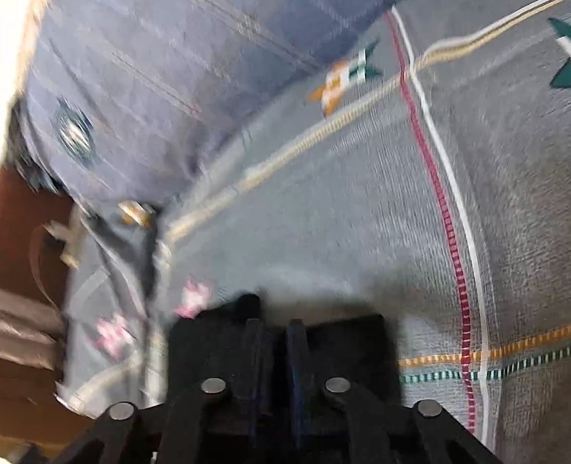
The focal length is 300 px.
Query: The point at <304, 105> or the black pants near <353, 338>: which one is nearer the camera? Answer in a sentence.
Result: In the depth comparison of the point at <304, 105> and the black pants near <353, 338>, the closer one is the black pants near <353, 338>.
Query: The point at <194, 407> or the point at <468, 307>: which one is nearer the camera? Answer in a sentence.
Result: In the depth comparison of the point at <194, 407> and the point at <468, 307>, the closer one is the point at <194, 407>.
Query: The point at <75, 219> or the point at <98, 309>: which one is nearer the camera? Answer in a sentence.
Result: In the depth comparison of the point at <75, 219> and the point at <98, 309>, the closer one is the point at <98, 309>.
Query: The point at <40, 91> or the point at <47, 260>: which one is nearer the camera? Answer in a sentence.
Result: In the depth comparison of the point at <40, 91> and the point at <47, 260>, the closer one is the point at <40, 91>.
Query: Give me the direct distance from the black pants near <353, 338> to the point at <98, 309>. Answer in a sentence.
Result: A straight line from the black pants near <353, 338> to the point at <98, 309> would be 571mm long.
